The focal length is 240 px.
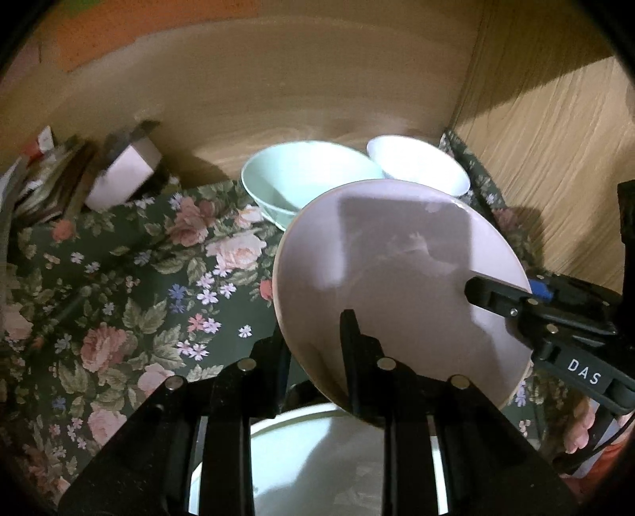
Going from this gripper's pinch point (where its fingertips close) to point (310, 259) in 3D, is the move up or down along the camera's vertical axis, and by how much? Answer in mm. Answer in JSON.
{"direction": "up", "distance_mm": 33}

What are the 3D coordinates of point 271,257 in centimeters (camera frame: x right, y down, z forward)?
(-4.1, 0.1, 21.5)

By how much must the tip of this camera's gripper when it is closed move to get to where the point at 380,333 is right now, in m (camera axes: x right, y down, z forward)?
(0.040, 0.014, 0.015)

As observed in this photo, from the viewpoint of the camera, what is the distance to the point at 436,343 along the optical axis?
5.63 inches

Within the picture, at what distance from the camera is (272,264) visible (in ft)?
0.69

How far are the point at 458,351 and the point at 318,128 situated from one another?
0.28 meters

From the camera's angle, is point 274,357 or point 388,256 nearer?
point 274,357

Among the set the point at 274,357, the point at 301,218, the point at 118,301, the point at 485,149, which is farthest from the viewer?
the point at 485,149

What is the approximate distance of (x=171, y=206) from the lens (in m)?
0.18

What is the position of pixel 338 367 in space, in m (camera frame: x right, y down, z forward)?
(0.009, 0.050, 0.102)

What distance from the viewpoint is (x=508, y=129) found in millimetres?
228

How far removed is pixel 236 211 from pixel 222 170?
0.191 ft

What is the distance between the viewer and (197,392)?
0.219 ft

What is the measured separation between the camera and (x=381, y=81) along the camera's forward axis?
0.24 metres

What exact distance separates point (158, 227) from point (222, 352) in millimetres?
118

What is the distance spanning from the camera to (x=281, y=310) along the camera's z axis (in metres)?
0.10

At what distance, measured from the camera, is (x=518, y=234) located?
24.1 cm

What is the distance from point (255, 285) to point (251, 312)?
0.080 ft

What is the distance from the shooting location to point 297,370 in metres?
0.15

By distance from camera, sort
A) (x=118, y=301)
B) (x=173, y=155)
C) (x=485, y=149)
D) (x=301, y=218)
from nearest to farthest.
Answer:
(x=301, y=218) → (x=118, y=301) → (x=173, y=155) → (x=485, y=149)

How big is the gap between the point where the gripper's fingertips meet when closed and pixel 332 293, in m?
0.02

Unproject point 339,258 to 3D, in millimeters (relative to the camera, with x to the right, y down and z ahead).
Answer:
(14, 2, 154)

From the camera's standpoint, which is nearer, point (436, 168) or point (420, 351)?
point (420, 351)

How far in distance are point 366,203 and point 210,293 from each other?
14.0 centimetres

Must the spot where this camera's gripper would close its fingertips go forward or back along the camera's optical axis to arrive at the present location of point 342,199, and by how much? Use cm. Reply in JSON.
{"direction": "forward", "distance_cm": 1.9}

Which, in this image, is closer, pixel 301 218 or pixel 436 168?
pixel 301 218
